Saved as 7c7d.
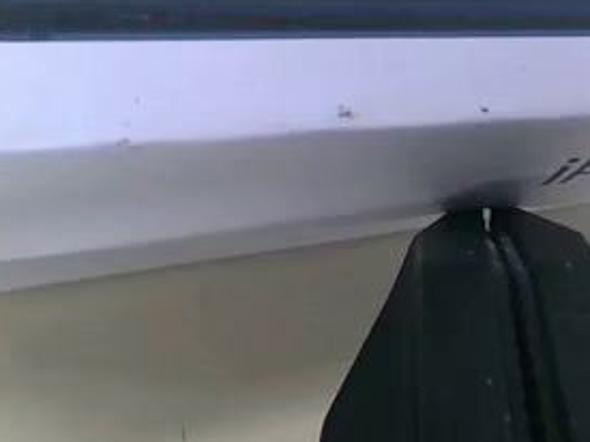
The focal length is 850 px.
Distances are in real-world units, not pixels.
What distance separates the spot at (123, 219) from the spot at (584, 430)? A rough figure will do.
~0.05 m
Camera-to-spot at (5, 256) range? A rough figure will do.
0.08 m from the camera.
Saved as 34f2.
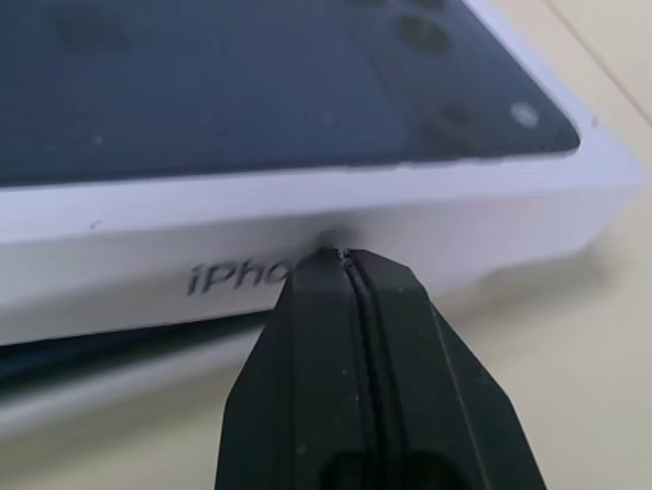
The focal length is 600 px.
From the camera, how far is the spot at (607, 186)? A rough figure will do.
The depth is 0.13 m.
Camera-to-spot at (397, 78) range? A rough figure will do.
0.13 m or so.
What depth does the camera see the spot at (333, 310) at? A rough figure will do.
I'd estimate 0.07 m.
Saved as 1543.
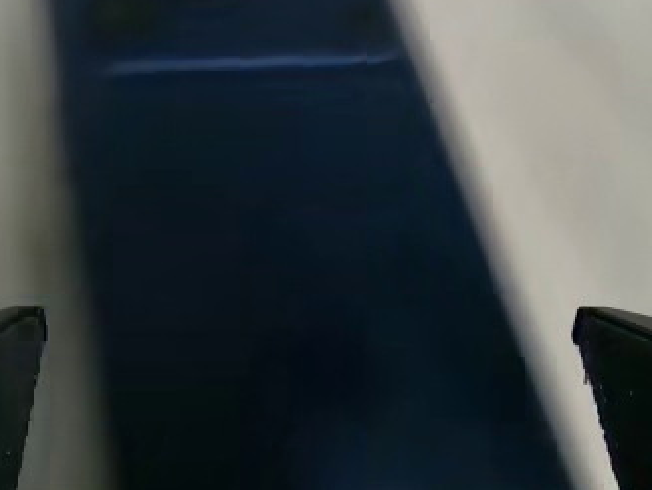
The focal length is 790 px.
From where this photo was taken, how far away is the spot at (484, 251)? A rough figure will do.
I'd say 0.14 m.
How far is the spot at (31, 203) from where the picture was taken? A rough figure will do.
I'd say 0.13 m.
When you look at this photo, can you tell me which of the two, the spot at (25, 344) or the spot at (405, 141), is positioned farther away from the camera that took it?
The spot at (405, 141) is further.
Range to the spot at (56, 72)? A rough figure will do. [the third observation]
I'd say 0.14 m.
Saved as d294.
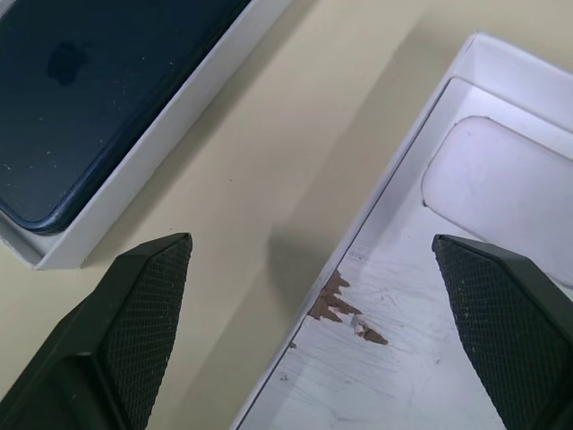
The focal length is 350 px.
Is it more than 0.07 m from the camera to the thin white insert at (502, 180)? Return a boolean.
True
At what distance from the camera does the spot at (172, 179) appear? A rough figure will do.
Somewhere near 0.14 m.
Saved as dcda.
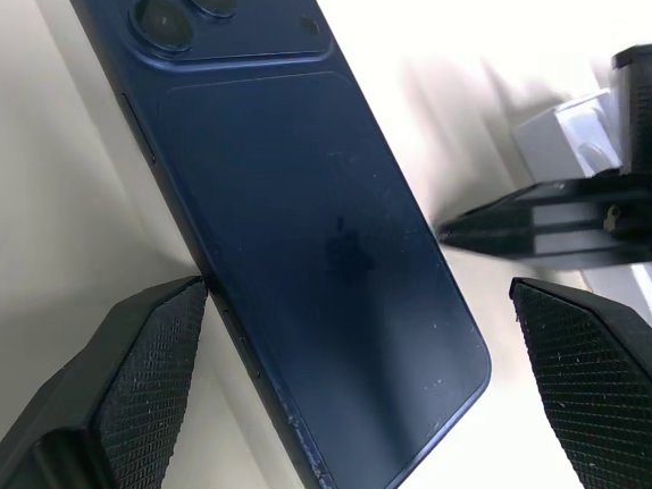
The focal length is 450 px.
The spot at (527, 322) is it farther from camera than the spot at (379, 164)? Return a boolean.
False
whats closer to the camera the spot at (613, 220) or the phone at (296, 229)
That would be the phone at (296, 229).
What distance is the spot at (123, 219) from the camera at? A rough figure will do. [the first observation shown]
Approximately 0.08 m.
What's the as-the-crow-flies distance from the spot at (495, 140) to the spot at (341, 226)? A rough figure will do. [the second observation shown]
About 0.05 m apart.
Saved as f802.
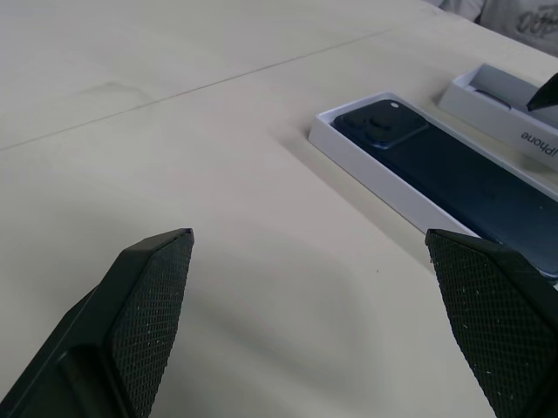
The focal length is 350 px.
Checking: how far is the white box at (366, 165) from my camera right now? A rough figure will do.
The camera is 0.21 m from the white box at (366, 165).
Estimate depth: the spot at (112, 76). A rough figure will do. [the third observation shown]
The spot at (112, 76) sits about 0.14 m away.
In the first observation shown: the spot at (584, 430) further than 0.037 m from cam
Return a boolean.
True
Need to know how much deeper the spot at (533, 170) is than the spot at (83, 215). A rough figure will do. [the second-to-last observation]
About 0.12 m.
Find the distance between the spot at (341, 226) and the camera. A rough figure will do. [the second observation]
Close to 0.10 m.
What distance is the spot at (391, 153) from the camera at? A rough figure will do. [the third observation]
It's about 0.15 m away.
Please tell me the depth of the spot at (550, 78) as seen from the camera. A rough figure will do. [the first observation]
0.08 m or so.
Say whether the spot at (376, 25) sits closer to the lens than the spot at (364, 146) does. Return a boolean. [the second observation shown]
False
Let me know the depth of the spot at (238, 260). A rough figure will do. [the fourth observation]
Roughly 0.13 m.
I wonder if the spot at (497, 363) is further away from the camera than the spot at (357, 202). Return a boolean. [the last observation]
False
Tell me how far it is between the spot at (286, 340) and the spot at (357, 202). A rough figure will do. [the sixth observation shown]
Just about 0.11 m.
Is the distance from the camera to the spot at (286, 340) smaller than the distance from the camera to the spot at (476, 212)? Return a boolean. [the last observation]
True
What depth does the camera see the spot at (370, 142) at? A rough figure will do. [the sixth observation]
I'd say 0.22 m.
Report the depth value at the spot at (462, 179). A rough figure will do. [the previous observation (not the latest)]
Roughly 0.18 m.
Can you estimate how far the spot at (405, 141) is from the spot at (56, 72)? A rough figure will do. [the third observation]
I get 0.07 m.
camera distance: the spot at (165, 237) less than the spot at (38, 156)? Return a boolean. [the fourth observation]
True
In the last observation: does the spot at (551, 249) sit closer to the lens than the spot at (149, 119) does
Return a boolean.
True
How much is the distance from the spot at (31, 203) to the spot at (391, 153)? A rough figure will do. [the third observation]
0.07 m or so.
